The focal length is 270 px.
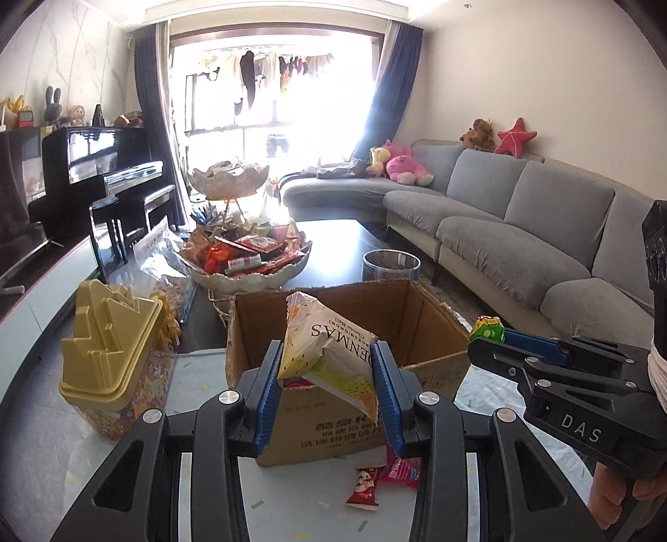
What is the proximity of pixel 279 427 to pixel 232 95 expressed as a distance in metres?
3.45

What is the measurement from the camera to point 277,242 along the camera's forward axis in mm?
569

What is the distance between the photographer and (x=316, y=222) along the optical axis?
1068mm

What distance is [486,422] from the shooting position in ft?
0.21

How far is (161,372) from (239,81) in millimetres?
3253

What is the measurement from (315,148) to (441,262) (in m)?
3.15

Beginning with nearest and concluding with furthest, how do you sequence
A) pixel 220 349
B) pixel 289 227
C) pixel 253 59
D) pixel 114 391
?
1. pixel 114 391
2. pixel 220 349
3. pixel 289 227
4. pixel 253 59

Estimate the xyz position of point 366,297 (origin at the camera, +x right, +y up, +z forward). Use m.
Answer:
(0.042, -0.034, 0.336)

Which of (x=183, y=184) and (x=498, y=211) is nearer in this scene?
(x=498, y=211)

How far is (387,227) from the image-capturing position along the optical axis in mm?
1998

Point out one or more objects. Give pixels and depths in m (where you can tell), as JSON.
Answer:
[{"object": "two-tier white dish", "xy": [249, 276], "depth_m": 0.423}, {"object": "open cardboard box", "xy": [435, 319], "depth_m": 0.298}, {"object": "grey sofa", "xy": [526, 228], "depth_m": 1.260}, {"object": "yellow-lidded container", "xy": [111, 354], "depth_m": 0.209}, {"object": "lollipop", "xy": [487, 329], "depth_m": 0.145}, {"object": "piano", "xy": [98, 168]}]

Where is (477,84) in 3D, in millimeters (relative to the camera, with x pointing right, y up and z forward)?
(1280, 1664, 1673)

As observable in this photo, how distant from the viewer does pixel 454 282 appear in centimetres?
147.5

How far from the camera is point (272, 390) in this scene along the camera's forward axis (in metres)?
0.08

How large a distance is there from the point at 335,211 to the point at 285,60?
7.384 ft

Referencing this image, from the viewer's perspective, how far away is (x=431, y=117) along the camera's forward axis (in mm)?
2390

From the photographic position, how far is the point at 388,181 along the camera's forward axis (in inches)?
87.07

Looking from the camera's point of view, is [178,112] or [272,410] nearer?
[272,410]
